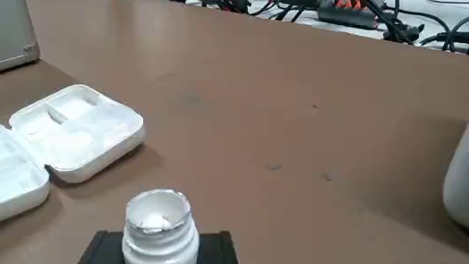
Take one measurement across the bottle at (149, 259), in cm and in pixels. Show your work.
Actual size ≈ 2.6 cm
Edges: (124, 259), (196, 259)
Size in the image = 196 − 124 = 72 px
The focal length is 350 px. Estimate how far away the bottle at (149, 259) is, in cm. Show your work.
Depth = focal length × actual size ÷ size in the image = 350 × 2.6 ÷ 72 = 12.6 cm
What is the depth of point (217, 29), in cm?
53.0
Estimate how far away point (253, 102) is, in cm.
32.9
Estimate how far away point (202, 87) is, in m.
0.36
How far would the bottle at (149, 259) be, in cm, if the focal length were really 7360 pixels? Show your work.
Depth = focal length × actual size ÷ size in the image = 7360 × 2.6 ÷ 72 = 265.8 cm
